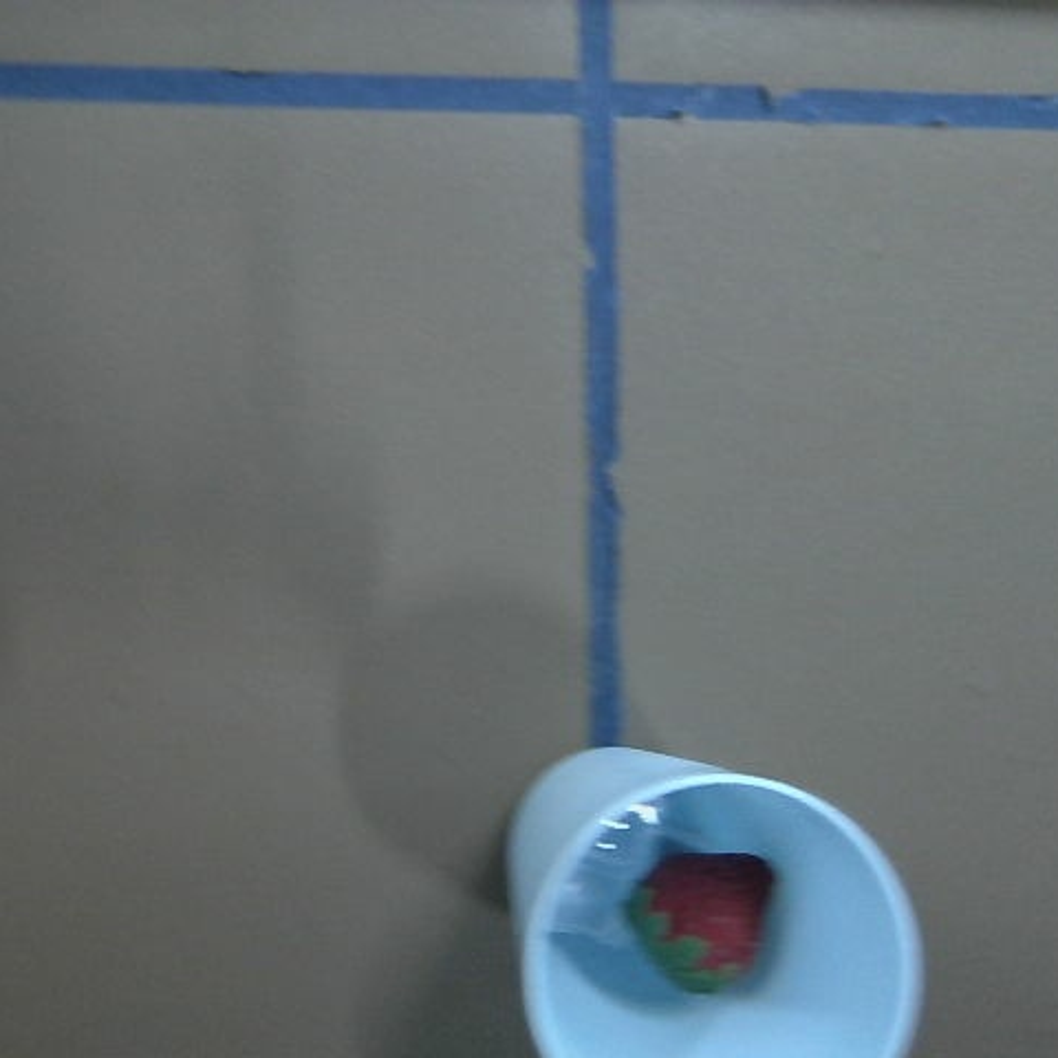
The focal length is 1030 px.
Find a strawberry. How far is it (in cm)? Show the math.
Pixel: (695, 913)
Edges: (699, 854), (699, 990)
Apparent span = 990 − 854 = 136 px
Real span ≈ 3.3 cm
Depth = focal length × real span ÷ apparent span = 1030 × 3.3 ÷ 136 = 25.0 cm
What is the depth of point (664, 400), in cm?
28.5
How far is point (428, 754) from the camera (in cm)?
28.0
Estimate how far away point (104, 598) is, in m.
0.275
